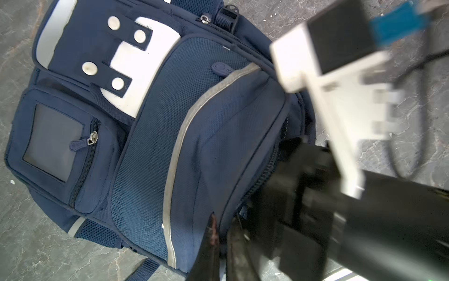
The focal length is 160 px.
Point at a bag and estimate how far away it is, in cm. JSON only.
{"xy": [156, 113], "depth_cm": 16.0}
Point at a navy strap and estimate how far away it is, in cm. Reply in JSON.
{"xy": [147, 268], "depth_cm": 27.8}
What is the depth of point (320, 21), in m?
0.081
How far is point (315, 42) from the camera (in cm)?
8.2
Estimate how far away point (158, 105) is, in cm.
16.2
